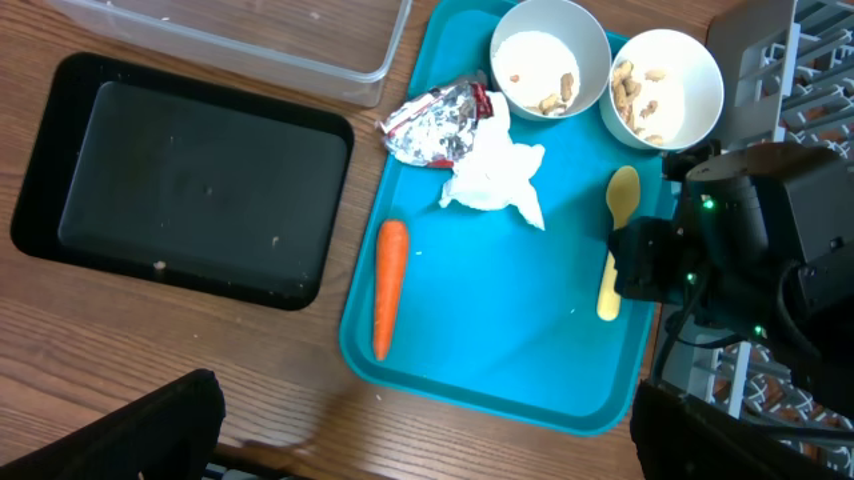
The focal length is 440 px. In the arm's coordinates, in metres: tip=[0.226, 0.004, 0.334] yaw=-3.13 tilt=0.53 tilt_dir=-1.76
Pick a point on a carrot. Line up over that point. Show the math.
Carrot: at (392, 242)
Where the gripper would land: (388, 296)
Error right in the picture ≈ 0.004 m
Error up in the picture ≈ 0.052 m
Picture right, in the arm's axes = (cos(yaw), sin(yaw)) = (cos(-3.13), sin(-3.13)) = (-1.000, -0.012)
Picture up, in the arm's axes = (-sin(yaw), cos(yaw)) = (0.012, -1.000)
Move = error right * picture right + error up * picture up = 0.004 * (-1.000, -0.012) + 0.052 * (0.012, -1.000) = (-0.003, -0.052) m
New position = tip + move = (0.226, 0.004) + (-0.003, -0.052) = (0.223, -0.048) m
Distance to move = sqrt((-0.003)^2 + (-0.052)^2) = 0.052 m
Lined up before the move (within 0.02 m)? 0.052 >= 0.02, so no
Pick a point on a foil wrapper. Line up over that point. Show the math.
Foil wrapper: at (431, 127)
Where the gripper would land: (388, 296)
Error right in the picture ≈ 0.039 m
Error up in the picture ≈ 0.162 m
Picture right, in the arm's axes = (cos(yaw), sin(yaw)) = (cos(-3.13), sin(-3.13)) = (-1.000, -0.012)
Picture up, in the arm's axes = (-sin(yaw), cos(yaw)) = (0.012, -1.000)
Move = error right * picture right + error up * picture up = 0.039 * (-1.000, -0.012) + 0.162 * (0.012, -1.000) = (-0.037, -0.162) m
New position = tip + move = (0.226, 0.004) + (-0.037, -0.162) = (0.189, -0.158) m
Distance to move = sqrt((-0.037)^2 + (-0.162)^2) = 0.166 m
Lined up before the move (within 0.02 m)? 0.166 >= 0.02, so no
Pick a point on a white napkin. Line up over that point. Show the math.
White napkin: at (490, 186)
Where the gripper would land: (388, 296)
Error right in the picture ≈ 0.095 m
Error up in the picture ≈ 0.106 m
Picture right, in the arm's axes = (cos(yaw), sin(yaw)) = (cos(-3.13), sin(-3.13)) = (-1.000, -0.012)
Picture up, in the arm's axes = (-sin(yaw), cos(yaw)) = (0.012, -1.000)
Move = error right * picture right + error up * picture up = 0.095 * (-1.000, -0.012) + 0.106 * (0.012, -1.000) = (-0.094, -0.107) m
New position = tip + move = (0.226, 0.004) + (-0.094, -0.107) = (0.132, -0.103) m
Distance to move = sqrt((-0.094)^2 + (-0.107)^2) = 0.142 m
Lined up before the move (within 0.02 m)? 0.142 >= 0.02, so no
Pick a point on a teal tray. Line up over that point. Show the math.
Teal tray: at (509, 351)
Where the gripper would land: (388, 296)
Error right in the picture ≈ 0.123 m
Error up in the picture ≈ -0.056 m
Picture right, in the arm's axes = (cos(yaw), sin(yaw)) = (cos(-3.13), sin(-3.13)) = (-1.000, -0.012)
Picture up, in the arm's axes = (-sin(yaw), cos(yaw)) = (0.012, -1.000)
Move = error right * picture right + error up * picture up = 0.123 * (-1.000, -0.012) + (-0.056) * (0.012, -1.000) = (-0.124, 0.055) m
New position = tip + move = (0.226, 0.004) + (-0.124, 0.055) = (0.102, 0.059) m
Distance to move = sqrt((-0.124)^2 + 0.055^2) = 0.136 m
Lined up before the move (within 0.02 m)? 0.136 >= 0.02, so no
